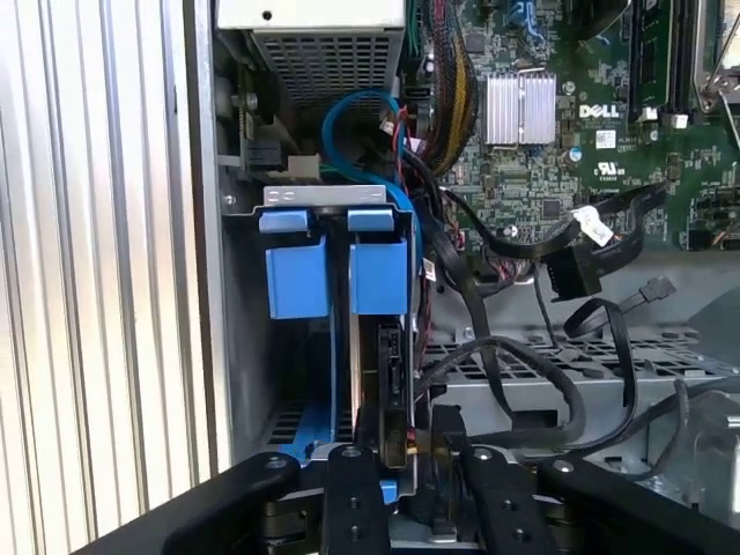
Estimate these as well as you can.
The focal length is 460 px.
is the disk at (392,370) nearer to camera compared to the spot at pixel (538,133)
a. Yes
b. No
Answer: a.
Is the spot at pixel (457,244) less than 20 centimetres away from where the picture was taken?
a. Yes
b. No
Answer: b.
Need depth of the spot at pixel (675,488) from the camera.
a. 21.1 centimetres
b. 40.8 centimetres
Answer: a.
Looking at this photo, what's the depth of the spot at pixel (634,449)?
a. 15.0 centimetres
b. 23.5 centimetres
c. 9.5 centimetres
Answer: b.
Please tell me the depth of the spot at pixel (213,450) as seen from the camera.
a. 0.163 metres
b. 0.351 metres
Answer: a.
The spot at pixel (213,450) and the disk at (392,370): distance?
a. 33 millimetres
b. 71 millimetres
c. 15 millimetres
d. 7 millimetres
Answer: b.
